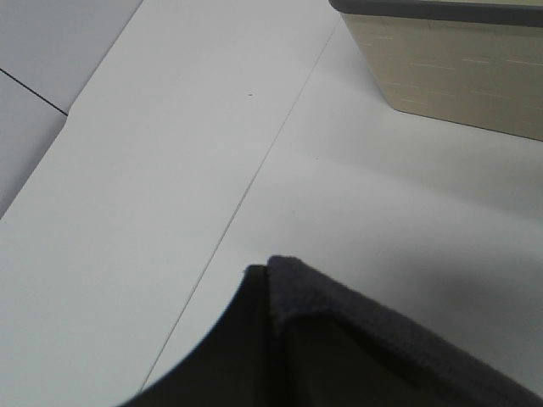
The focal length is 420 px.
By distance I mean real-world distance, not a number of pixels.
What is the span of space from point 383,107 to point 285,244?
0.23 m

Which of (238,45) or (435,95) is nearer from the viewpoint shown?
(435,95)

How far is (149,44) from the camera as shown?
0.96m

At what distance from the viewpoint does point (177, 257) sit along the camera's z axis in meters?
0.64

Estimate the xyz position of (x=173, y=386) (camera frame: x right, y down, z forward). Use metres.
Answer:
(-0.014, 0.030, 0.063)

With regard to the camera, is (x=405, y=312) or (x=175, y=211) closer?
(x=405, y=312)

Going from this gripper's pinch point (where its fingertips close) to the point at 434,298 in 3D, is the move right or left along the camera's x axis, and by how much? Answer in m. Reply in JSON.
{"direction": "right", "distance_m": 0.176}

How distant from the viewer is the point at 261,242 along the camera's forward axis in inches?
23.04

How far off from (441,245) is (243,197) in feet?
0.95

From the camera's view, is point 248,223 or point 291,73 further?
point 291,73

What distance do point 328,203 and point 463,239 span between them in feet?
0.56

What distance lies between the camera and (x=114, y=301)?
662 mm

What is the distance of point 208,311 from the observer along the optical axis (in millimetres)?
576

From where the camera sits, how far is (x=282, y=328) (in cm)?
9.1

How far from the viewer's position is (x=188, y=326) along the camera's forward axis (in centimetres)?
58.1

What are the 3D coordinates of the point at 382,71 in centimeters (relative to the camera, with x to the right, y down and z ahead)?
(13.1, -13.3, 49.2)

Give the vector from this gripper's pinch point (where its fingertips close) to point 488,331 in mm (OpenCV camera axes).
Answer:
(215, 113, 295)

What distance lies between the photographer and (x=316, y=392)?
0.06 metres

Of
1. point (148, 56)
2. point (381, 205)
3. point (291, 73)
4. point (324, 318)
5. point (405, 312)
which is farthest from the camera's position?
point (148, 56)

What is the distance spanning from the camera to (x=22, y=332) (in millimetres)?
730

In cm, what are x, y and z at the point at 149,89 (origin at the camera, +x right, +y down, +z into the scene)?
(-25.2, -20.0, 88.2)

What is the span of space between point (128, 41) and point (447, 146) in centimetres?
80.5

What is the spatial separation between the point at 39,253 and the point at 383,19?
74.0 centimetres

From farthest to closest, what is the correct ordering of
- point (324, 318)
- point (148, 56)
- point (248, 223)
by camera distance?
point (148, 56) > point (248, 223) > point (324, 318)

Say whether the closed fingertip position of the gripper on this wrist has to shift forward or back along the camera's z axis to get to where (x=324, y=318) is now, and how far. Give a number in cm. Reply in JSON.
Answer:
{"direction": "back", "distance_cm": 3.3}

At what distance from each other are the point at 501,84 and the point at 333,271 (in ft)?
0.89

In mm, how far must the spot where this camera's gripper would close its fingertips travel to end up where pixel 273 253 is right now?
452
